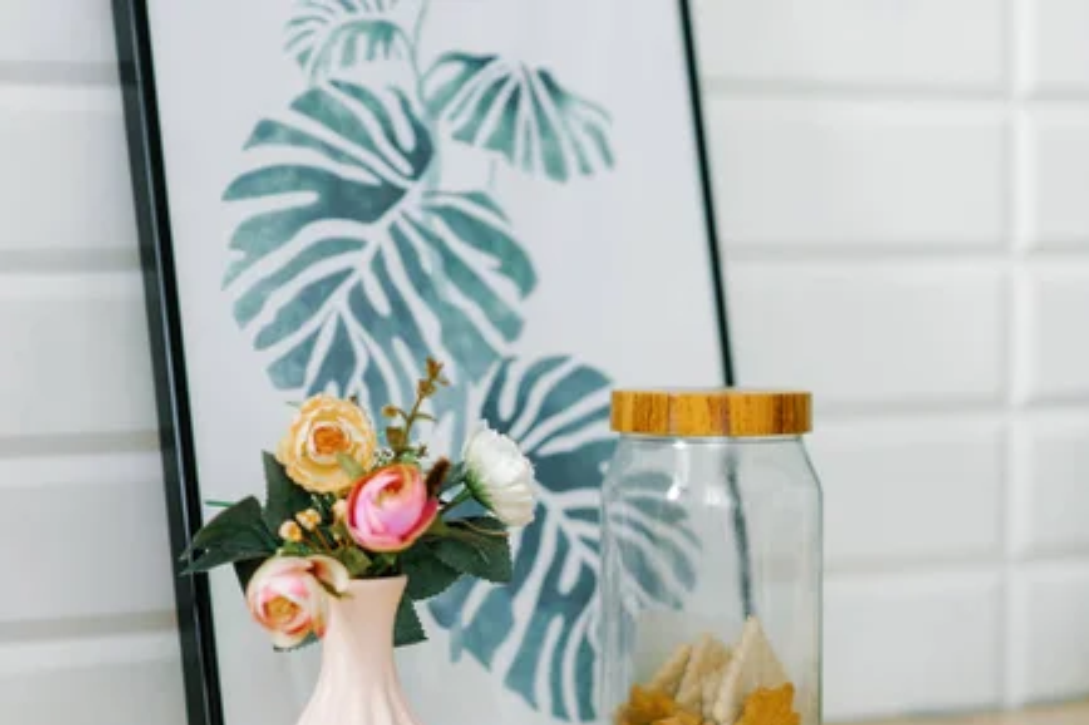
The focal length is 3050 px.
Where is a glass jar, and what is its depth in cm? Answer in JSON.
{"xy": [711, 608], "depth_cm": 131.7}
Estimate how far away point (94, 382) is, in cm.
133.7
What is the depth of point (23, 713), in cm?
133.5
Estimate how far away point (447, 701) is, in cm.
134.5
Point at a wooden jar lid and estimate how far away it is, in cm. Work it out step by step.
Location: (711, 412)
Edges: (613, 412), (809, 415)
Apparent size = √((809 − 613)² + (415 − 412)²) = 196 px
True size ≈ 8.2 cm
Depth = focal length × true size / apparent size = 3050 × 8.2 / 196 = 127.6 cm
